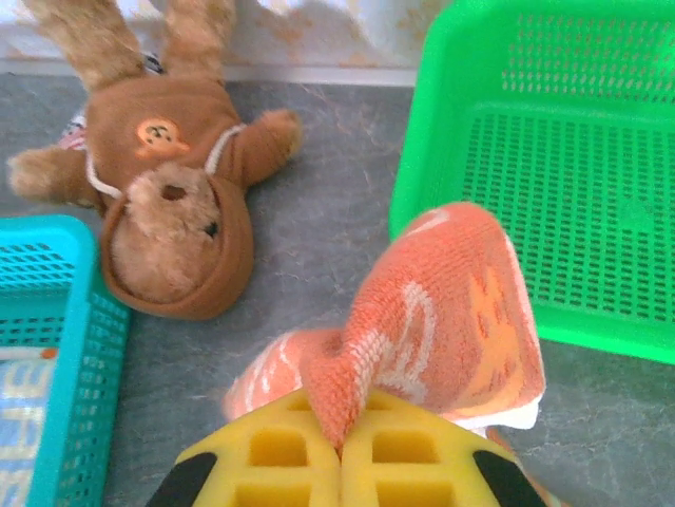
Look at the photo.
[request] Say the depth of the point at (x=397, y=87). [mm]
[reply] The point at (x=397, y=87) sits about 413 mm away.
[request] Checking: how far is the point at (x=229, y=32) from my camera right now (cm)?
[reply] The point at (x=229, y=32) sits about 37.5 cm away.
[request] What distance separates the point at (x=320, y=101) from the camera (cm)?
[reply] Roughly 41.8 cm from the viewpoint.
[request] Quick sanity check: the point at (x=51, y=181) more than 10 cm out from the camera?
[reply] yes
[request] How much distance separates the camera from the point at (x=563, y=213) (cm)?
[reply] It's 34.0 cm away.
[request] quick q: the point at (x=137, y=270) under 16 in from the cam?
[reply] yes
